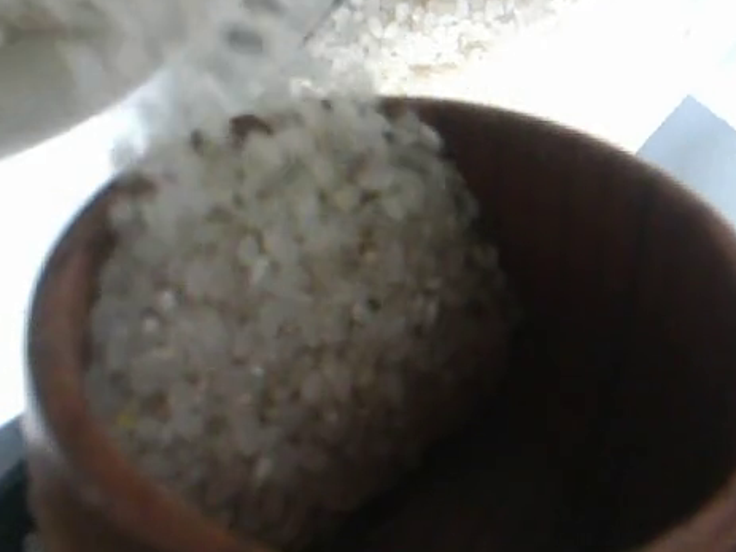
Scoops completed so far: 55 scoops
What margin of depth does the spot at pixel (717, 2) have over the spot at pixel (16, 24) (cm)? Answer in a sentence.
The depth gap between the spot at pixel (16, 24) and the farther spot at pixel (717, 2) is 30.7 cm.
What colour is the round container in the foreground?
Reddish brown
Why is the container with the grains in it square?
It isn't square; the container has a round rim.
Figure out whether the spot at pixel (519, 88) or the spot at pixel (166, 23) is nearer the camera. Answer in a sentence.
Between the spot at pixel (166, 23) and the spot at pixel (519, 88), the one closer to the camera is the spot at pixel (166, 23).
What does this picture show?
A blurry close-up of pale, rice-like grains heaped against one side of a round brown container, with more grains on a bright surface behind it.
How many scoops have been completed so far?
So far, 55 scoops have been completed.
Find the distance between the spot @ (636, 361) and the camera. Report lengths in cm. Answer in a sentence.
The estimated depth of the spot @ (636, 361) from the camera is 10.3 cm.
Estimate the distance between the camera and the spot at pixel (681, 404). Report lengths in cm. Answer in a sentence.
The photo places the spot at pixel (681, 404) at a depth of 9.6 cm.
